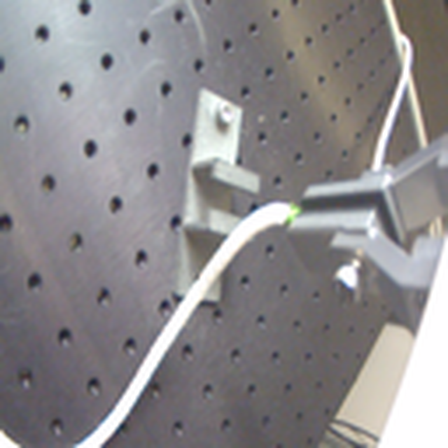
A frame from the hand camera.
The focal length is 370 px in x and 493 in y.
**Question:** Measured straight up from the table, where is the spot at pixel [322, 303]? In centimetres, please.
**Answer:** 0.0 centimeters

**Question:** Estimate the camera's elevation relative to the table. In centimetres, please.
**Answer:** 17.9 centimeters

